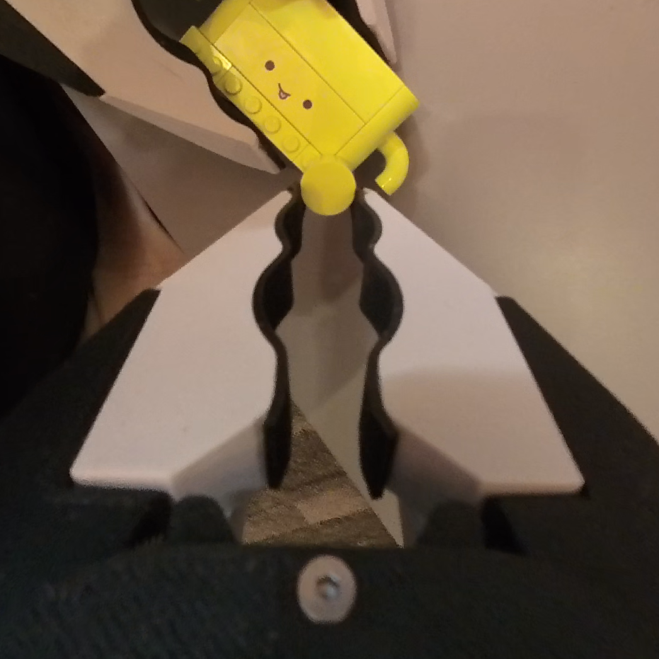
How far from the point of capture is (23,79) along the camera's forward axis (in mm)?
210

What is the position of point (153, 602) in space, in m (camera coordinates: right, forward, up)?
(-0.017, 0.055, -0.025)

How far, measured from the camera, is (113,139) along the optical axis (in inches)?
7.81

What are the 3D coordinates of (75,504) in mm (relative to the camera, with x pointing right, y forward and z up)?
(-31, 66, -20)

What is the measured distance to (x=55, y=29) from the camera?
102mm

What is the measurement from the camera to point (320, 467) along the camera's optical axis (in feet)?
4.032

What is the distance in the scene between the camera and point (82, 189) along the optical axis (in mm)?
244

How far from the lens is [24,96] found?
209 mm

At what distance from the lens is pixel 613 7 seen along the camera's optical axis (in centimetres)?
14.5

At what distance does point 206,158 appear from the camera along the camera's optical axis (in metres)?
0.196

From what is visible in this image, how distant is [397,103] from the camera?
0.461 feet

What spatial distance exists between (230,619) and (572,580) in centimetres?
3.4

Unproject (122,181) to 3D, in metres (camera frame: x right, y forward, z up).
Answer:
(-0.117, 0.274, 0.087)
